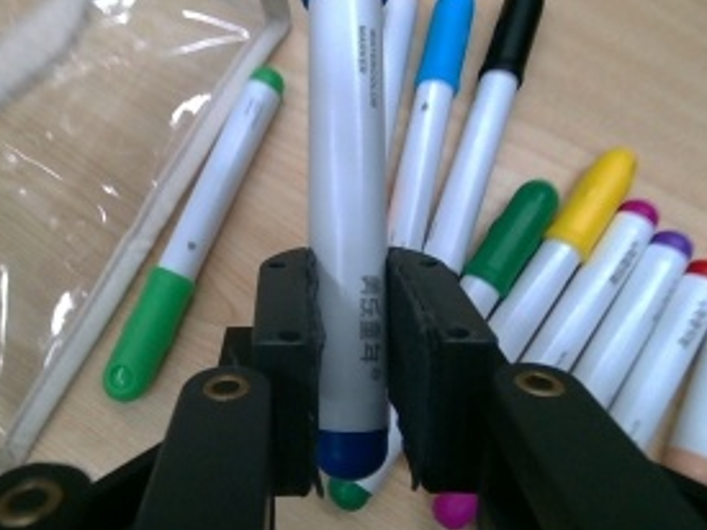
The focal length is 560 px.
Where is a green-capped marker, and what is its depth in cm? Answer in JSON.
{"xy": [155, 320], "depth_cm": 19.4}
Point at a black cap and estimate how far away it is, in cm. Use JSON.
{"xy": [523, 9], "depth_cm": 21.9}
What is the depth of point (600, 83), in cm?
22.9
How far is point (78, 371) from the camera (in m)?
0.204
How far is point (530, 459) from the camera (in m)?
0.059
